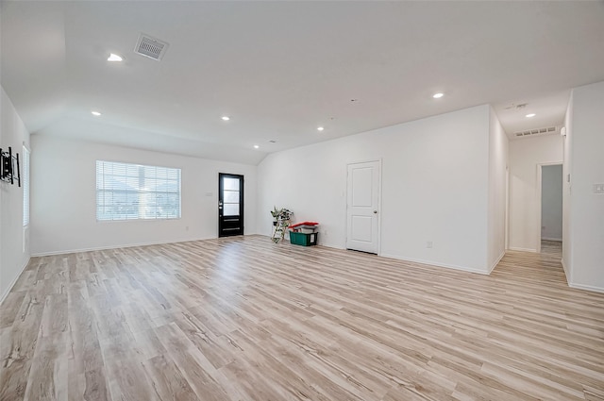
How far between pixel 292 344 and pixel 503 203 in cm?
586

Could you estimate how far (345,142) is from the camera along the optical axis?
614 centimetres

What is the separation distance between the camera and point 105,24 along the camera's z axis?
218 centimetres

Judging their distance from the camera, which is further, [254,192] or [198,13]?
[254,192]

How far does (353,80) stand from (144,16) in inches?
91.3

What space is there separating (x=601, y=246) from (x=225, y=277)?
5.19 m

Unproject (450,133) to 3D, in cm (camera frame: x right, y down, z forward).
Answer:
(266, -120, 444)

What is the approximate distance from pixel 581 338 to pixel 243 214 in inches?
310

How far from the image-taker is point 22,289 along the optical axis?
325 cm

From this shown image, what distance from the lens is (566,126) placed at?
4008 millimetres

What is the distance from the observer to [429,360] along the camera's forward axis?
1.84 m

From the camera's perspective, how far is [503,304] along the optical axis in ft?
9.39

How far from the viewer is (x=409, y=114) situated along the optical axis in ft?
14.9

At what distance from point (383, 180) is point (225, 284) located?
379 centimetres

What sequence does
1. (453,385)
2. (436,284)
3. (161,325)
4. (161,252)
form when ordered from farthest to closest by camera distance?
1. (161,252)
2. (436,284)
3. (161,325)
4. (453,385)

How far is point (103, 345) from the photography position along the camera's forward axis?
201cm

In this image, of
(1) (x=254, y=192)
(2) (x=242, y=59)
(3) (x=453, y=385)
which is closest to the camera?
(3) (x=453, y=385)

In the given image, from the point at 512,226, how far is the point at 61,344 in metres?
8.35

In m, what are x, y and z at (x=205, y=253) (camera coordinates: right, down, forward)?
(-2.18, 1.19, 5.58)

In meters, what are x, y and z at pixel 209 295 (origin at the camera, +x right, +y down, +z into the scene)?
(-1.16, 1.19, 3.08)

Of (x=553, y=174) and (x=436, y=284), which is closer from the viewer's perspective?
(x=436, y=284)

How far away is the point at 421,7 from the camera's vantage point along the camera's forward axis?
200cm

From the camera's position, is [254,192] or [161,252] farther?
[254,192]
